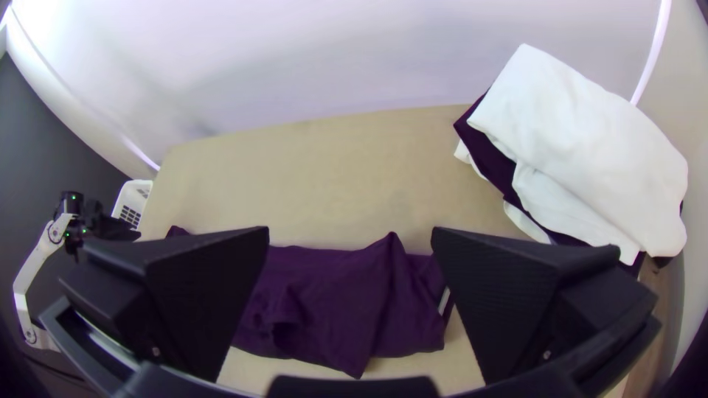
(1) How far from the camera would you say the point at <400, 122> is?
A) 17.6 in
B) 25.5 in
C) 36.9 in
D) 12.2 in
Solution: A
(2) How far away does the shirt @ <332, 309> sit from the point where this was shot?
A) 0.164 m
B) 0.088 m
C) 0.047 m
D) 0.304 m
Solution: D
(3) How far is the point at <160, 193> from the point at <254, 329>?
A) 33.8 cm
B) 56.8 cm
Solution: B
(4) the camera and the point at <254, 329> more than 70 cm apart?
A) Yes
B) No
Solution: B
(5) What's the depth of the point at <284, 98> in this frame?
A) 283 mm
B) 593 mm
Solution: B
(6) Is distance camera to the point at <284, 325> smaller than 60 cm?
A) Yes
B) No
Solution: A
